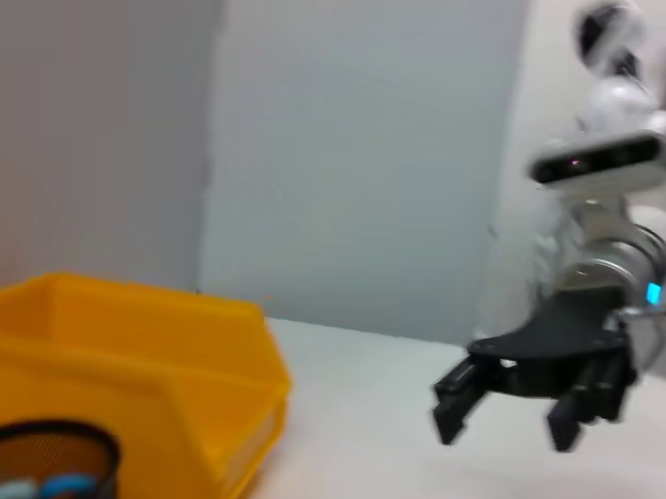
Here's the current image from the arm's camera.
Would the spot at (344, 250) be more than 2 m from the camera in this shot? (Y/N)
N

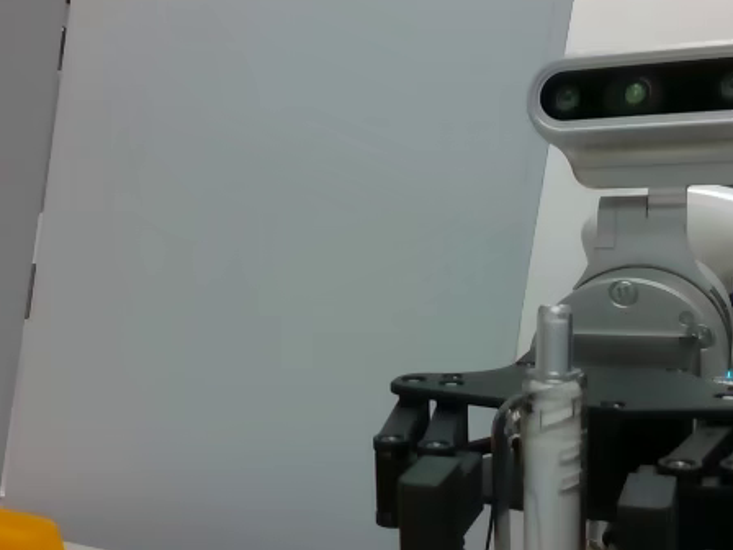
Would the spot at (472, 169) be more than 0.4 m from the camera in this shot? (Y/N)
Y

